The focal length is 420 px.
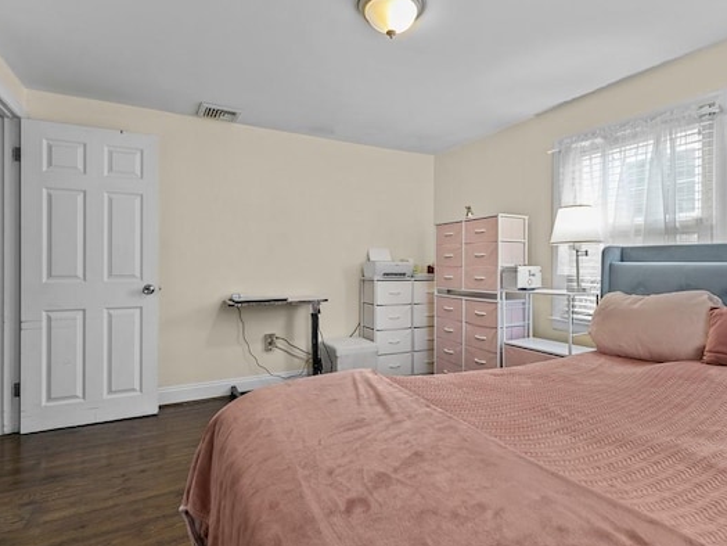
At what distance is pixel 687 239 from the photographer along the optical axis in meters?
2.39

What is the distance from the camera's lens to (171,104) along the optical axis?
3.37 metres

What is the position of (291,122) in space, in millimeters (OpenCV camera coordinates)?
(-626, -1327, 3720)

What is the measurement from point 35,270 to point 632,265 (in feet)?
13.0

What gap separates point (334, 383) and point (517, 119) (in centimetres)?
295

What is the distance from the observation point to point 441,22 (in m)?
2.16

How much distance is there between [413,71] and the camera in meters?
2.71

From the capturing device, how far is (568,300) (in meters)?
2.91

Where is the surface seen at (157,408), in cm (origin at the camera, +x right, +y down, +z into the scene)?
(-158, 104, 330)

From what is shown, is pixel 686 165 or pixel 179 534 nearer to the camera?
pixel 179 534

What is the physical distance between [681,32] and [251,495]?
2.91 metres

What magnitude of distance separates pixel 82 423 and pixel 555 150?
13.4ft

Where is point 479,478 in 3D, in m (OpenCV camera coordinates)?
(0.26, 0.45, 0.89)

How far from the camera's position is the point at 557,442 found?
114 centimetres

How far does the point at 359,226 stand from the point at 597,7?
2769 mm

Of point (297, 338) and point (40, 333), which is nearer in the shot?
point (40, 333)

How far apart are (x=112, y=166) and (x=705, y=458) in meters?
3.71

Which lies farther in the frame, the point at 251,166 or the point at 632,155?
the point at 251,166

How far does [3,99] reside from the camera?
2.73m

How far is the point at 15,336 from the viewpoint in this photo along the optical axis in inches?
119

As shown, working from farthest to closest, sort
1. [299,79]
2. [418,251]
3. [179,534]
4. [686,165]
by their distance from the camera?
[418,251] > [299,79] > [686,165] > [179,534]

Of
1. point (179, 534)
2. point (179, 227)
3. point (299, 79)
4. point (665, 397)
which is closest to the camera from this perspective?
point (665, 397)

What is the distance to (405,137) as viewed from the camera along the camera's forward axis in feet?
13.5
